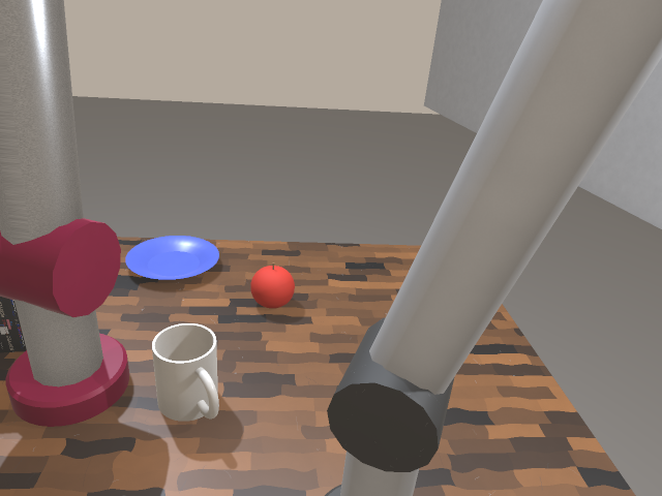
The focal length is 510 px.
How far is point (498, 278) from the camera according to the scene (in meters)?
0.269

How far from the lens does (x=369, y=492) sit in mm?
366

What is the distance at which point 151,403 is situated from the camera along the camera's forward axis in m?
0.565

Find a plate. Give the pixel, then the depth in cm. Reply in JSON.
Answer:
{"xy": [172, 257], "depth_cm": 84.7}

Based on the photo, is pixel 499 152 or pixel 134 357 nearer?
pixel 499 152

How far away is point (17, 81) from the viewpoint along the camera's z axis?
0.397 metres

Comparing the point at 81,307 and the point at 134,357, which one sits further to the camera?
the point at 134,357

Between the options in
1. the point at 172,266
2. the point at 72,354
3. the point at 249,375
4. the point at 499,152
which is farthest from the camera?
the point at 172,266

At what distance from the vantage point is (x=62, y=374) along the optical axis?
0.522m

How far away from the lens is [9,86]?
396 millimetres

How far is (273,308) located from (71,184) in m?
0.353

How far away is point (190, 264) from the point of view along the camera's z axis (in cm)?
83.4

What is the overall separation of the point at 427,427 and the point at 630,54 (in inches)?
8.59

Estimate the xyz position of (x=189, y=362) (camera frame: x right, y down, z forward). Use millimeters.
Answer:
(-144, 117, 511)

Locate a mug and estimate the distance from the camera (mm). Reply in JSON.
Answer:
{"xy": [186, 376], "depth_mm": 519}

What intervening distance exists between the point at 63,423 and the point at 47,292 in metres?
0.163

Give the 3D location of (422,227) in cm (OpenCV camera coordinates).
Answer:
(48.9, -10.8, 274.2)

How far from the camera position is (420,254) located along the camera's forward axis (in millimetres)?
294

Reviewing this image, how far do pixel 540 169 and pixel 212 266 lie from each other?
642 mm
